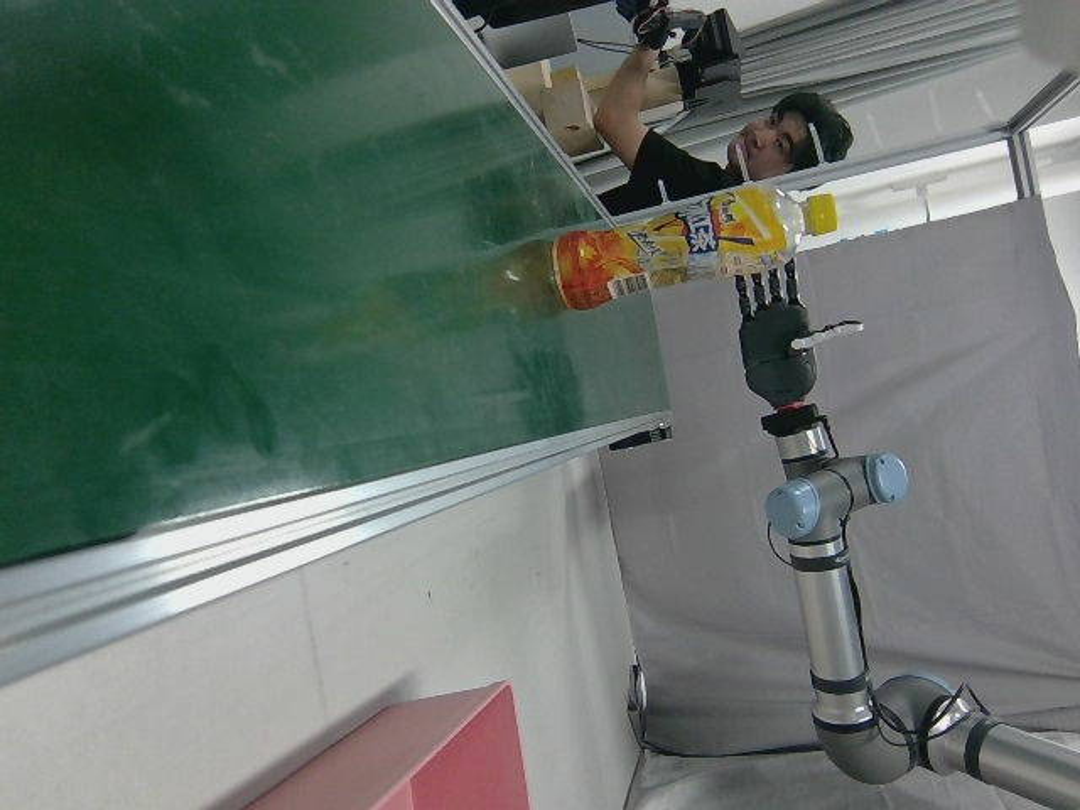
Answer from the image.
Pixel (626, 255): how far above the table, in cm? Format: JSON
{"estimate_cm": 5.2}

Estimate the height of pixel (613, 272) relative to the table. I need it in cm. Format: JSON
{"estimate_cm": 4.0}

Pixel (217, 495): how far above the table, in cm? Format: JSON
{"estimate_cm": 0.0}

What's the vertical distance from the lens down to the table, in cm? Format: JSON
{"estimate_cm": 11.9}

